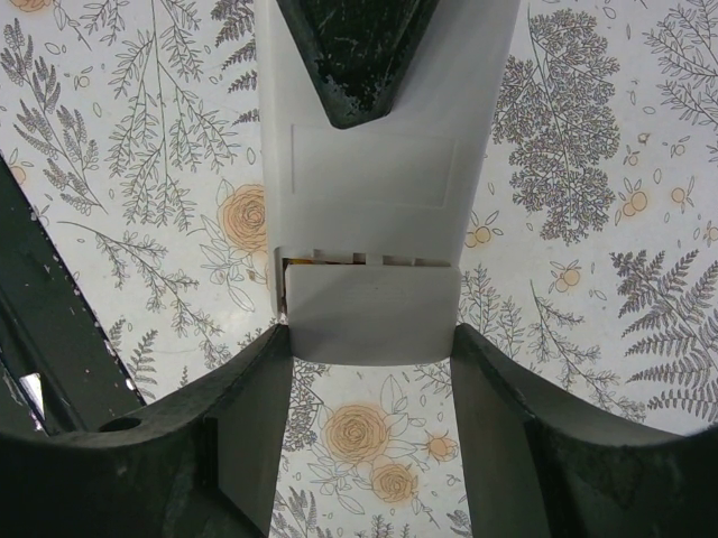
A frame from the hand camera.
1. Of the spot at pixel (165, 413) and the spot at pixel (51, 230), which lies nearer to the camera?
The spot at pixel (165, 413).
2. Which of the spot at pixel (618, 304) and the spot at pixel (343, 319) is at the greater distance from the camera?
The spot at pixel (618, 304).
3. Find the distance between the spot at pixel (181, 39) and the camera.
27.3 centimetres.
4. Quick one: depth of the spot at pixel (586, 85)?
27.5 centimetres.
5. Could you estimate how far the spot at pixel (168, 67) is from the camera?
27.5 centimetres.
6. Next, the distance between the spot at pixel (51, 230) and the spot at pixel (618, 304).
34.3 centimetres.
